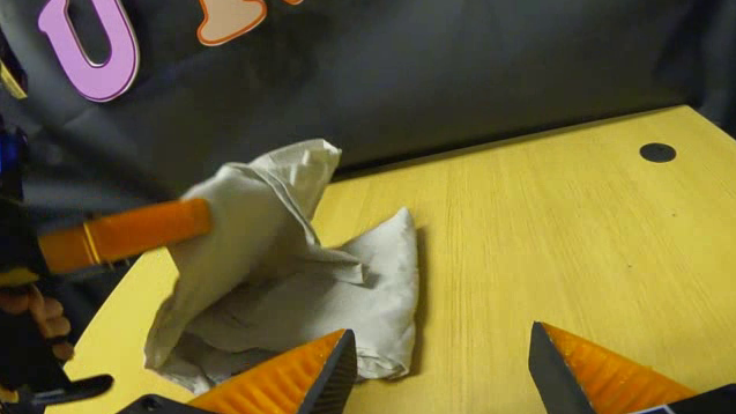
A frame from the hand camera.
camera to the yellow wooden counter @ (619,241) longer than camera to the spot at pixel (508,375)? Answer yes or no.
Yes
